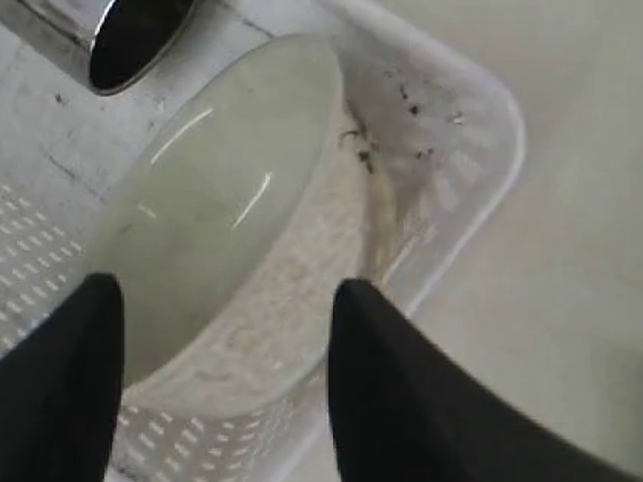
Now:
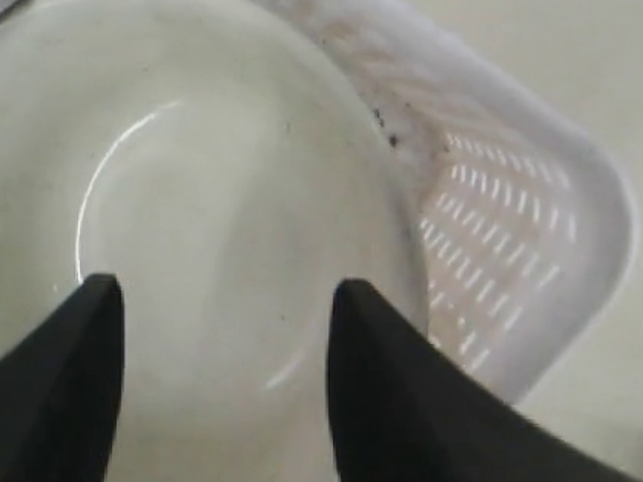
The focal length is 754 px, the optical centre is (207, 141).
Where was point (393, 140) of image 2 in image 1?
[414, 110]
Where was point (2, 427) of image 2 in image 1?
on the gripper
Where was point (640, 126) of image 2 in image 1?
[620, 97]
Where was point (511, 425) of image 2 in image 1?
on the gripper
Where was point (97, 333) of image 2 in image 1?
on the gripper
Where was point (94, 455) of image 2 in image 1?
on the gripper
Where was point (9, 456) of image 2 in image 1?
on the gripper
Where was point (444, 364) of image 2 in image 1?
on the gripper
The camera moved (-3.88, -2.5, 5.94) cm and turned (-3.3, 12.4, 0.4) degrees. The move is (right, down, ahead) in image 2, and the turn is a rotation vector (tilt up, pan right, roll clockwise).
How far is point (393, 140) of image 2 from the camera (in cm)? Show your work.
Match in image 1: (414, 110)
Lens distortion: small
Without the rotation = (414, 110) rotated by (3.3, -12.4, -0.4) degrees = (246, 67)
Shift in x = 246 - 393 = -147 px
Pixels from centre = 246 - 207 = 39 px
Depth = (focal length * move right - pixels from centre * move ahead) / shift = (754 * (-3.88) - 39 * 5.94) / (-147) = (-2925.52 - 231.66) / (-147) = -3157.18 / (-147) = 21.5 cm
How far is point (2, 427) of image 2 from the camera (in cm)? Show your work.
Match in image 1: it moves with the camera, so can't triangulate
Estimated depth: about 7.2 cm
